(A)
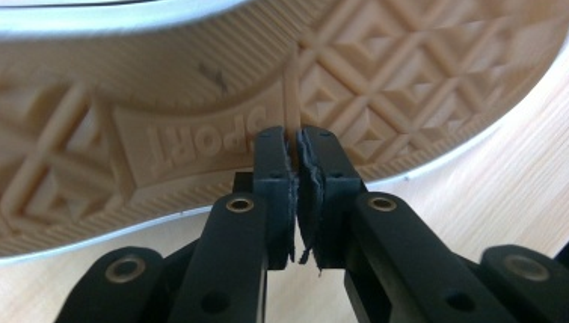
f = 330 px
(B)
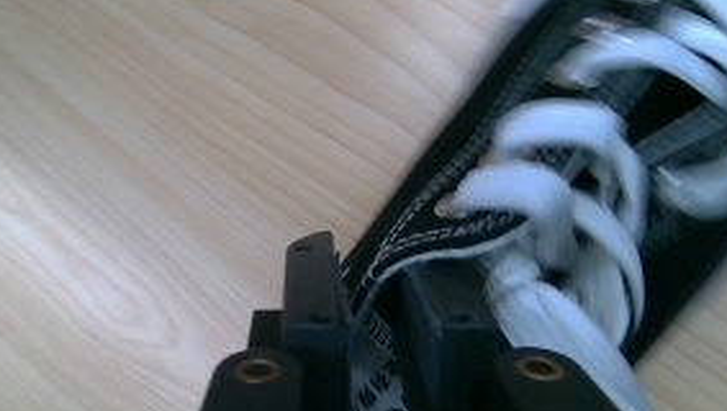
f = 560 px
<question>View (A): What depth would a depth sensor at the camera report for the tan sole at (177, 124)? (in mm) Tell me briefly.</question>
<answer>Maybe 107 millimeters.</answer>
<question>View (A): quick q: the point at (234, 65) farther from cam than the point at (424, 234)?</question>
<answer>Yes</answer>
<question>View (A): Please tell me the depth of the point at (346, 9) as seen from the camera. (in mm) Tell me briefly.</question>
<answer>102 millimeters, roughly.</answer>
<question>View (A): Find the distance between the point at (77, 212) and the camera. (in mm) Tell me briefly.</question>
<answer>Around 112 millimeters.</answer>
